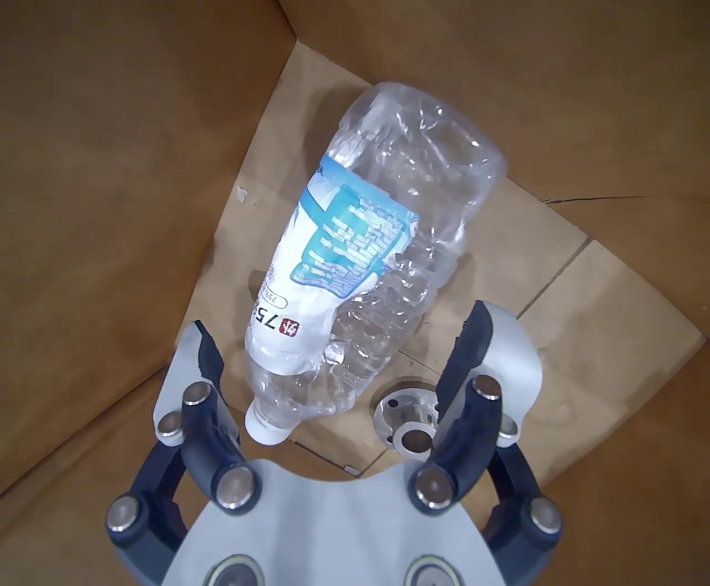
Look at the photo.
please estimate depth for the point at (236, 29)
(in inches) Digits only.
4
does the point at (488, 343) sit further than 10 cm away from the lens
no
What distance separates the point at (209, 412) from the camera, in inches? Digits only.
3
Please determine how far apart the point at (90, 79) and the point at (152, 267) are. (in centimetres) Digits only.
9
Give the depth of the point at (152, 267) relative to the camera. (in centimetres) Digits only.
13
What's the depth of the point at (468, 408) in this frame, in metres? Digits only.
0.07
